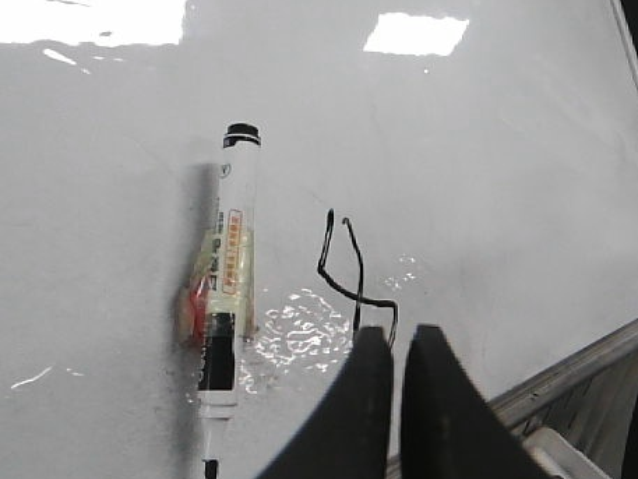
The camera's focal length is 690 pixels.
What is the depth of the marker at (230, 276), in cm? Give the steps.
True size ~ 13.8 cm
Opposite edges: (203, 461), (253, 126)
Size in pixels = sqrt((253 - 203)**2 + (461 - 126)**2) = 339 px
Depth = focal length * true size / size in pixels = 690 * 13.8 / 339 = 28.1 cm
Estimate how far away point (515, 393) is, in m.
0.427
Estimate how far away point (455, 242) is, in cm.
42.3
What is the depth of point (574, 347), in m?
0.492
